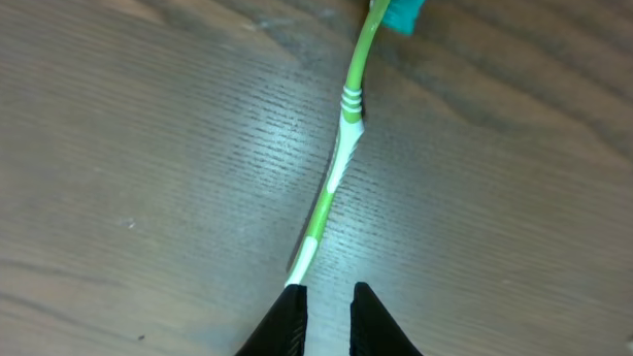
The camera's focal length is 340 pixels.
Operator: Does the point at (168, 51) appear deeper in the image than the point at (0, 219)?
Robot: nope
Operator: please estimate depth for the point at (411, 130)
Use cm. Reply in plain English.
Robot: From the lens, the point at (411, 130) is about 15.3cm away.
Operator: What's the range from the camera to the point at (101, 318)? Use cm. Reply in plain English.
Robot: The point at (101, 318) appears at a camera distance of 25.4cm.
